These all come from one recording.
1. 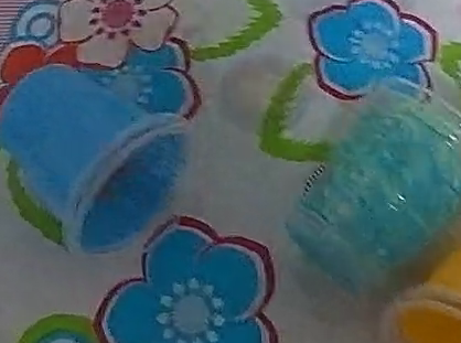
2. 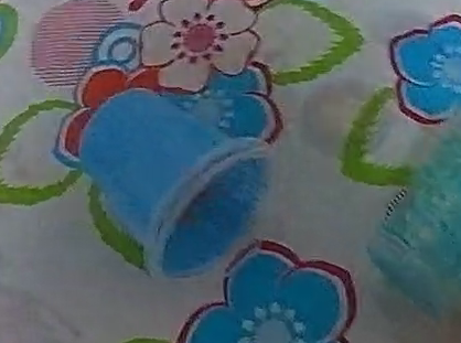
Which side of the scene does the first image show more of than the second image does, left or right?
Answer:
right
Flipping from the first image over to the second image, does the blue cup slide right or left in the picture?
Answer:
right
